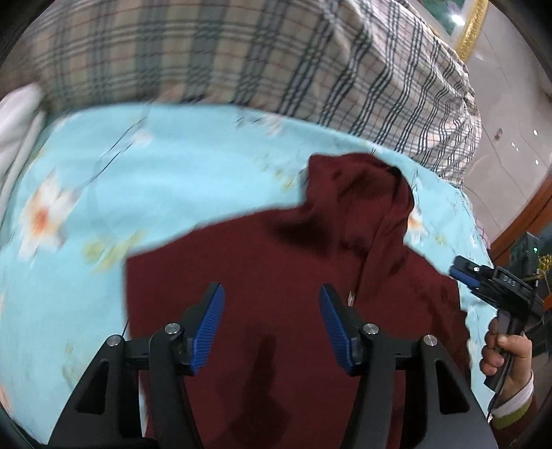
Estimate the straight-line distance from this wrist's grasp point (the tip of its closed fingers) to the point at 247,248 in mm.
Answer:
84

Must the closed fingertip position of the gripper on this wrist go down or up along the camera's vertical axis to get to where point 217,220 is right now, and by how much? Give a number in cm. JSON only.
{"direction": "up", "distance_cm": 4.8}

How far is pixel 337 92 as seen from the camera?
0.294 meters

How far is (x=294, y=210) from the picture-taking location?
9.78 inches

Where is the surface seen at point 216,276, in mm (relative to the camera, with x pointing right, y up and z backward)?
(-48, -40, -182)

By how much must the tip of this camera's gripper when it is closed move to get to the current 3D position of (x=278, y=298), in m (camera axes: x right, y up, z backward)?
(0.006, -0.027, -0.062)

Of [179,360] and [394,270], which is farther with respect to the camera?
[394,270]

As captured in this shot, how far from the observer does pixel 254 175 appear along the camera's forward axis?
26.8 centimetres

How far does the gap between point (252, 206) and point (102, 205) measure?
17.9 centimetres

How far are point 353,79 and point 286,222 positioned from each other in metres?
0.281

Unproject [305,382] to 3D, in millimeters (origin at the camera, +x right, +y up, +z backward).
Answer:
(30, -133, -153)

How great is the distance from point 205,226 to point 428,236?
409mm

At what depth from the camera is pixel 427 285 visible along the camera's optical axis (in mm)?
271

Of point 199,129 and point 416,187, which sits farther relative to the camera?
point 416,187

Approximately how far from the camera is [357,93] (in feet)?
0.986

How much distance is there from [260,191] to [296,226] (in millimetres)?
68

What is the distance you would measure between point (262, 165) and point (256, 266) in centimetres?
14.7

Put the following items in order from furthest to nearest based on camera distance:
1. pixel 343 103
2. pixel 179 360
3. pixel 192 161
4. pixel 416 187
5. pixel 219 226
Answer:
pixel 416 187, pixel 343 103, pixel 192 161, pixel 219 226, pixel 179 360

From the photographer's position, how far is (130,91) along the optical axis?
0.215 m

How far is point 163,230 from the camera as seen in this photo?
7.76 inches

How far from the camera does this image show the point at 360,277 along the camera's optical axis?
25.4 cm

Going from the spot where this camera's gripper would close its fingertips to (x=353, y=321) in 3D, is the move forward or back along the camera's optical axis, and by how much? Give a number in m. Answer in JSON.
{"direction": "back", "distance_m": 0.050}

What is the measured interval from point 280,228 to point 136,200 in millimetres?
164

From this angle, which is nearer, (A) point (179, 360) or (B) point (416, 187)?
(A) point (179, 360)

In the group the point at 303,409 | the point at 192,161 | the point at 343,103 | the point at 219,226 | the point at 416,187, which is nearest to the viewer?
the point at 303,409

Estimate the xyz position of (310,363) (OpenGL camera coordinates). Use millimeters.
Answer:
(35, -119, -165)

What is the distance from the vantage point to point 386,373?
1.98 inches
